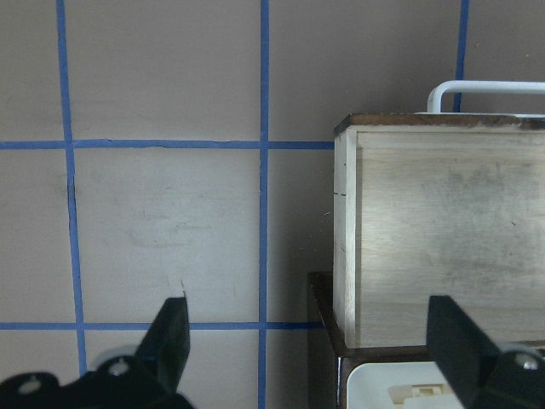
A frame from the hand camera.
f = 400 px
**What's the distance from my viewpoint to point column 379, row 275? Roughly is fine.**
Around 15 inches

**Measure the straight-line distance from point column 404, row 55 to point column 379, row 275. Roughly is fine.**
Around 11 inches

**Next: point column 434, row 165 or point column 404, row 55, which is closer to the camera?**
Point column 434, row 165

**What distance separates point column 174, row 290 from the camera? Roughly is fine.**
Around 20 inches

**I'd like the distance from the camera to point column 421, row 256. Roughly is fine.**
Around 15 inches

